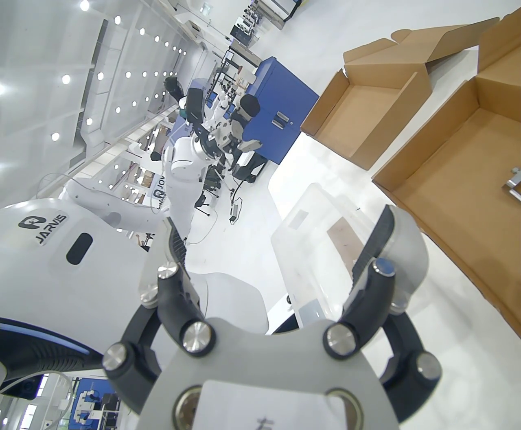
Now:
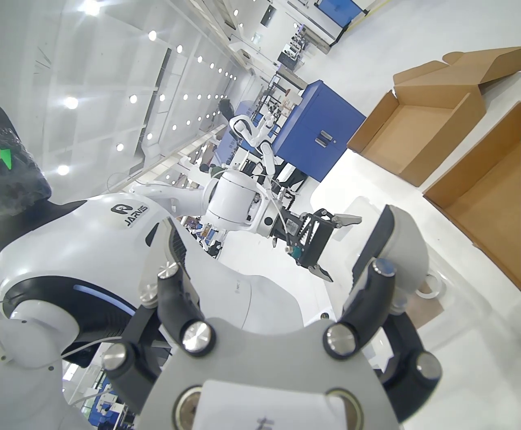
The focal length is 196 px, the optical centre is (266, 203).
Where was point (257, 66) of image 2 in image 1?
[208, 40]
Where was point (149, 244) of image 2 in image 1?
[73, 261]
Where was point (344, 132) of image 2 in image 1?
[299, 114]
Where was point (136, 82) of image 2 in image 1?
[68, 59]
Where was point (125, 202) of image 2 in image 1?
[38, 213]
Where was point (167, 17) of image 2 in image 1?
out of view
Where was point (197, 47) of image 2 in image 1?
[138, 18]
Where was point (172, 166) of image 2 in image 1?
[120, 154]
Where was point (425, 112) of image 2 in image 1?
[374, 92]
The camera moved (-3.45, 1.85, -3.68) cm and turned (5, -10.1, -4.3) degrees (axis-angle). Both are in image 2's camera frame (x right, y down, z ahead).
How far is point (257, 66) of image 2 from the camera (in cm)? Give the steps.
Same point in image 1: (208, 40)
Lens distortion: too large to triangulate
Depth ≈ 523.7 cm
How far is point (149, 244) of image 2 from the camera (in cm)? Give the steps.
Same point in image 1: (73, 261)
Lens distortion: too large to triangulate
Depth ≈ 35.2 cm
